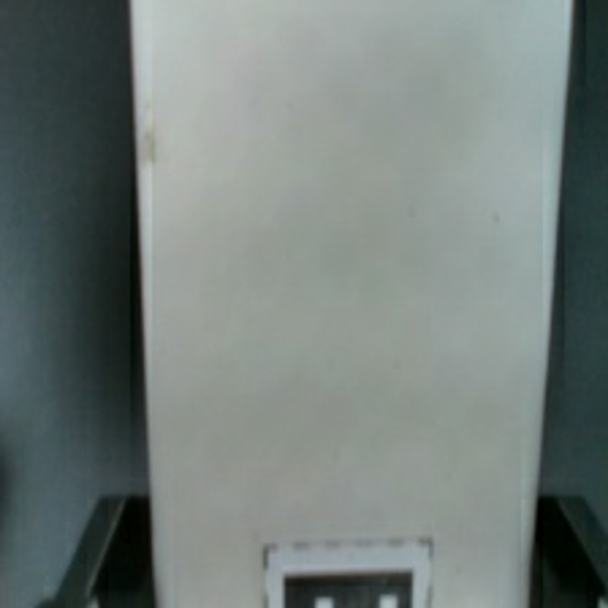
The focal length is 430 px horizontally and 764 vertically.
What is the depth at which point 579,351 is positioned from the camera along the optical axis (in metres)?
0.096

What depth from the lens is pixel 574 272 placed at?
9.4 cm

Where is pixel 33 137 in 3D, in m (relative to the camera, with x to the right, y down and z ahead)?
(-0.054, -0.018, 0.084)

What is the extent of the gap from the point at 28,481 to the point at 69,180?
1.52 inches

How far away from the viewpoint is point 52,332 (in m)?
0.089

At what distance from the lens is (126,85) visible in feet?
0.277

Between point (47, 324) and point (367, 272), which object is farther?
point (47, 324)

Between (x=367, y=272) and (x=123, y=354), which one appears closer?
(x=367, y=272)

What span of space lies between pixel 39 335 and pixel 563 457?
116 mm

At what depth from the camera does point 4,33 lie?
0.269 feet

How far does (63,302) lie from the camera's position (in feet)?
0.291

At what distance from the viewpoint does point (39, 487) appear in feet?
0.306

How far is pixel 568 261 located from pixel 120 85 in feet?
0.314

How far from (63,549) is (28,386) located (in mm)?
22

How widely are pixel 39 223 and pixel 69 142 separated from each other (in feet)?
0.037

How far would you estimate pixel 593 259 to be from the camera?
94 millimetres

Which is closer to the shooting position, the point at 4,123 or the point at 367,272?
the point at 367,272

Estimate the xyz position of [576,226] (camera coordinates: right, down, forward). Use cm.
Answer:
(5.8, -0.9, 9.3)

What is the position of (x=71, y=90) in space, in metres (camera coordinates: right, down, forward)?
(-0.046, -0.023, 0.084)

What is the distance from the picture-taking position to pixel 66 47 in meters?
0.083
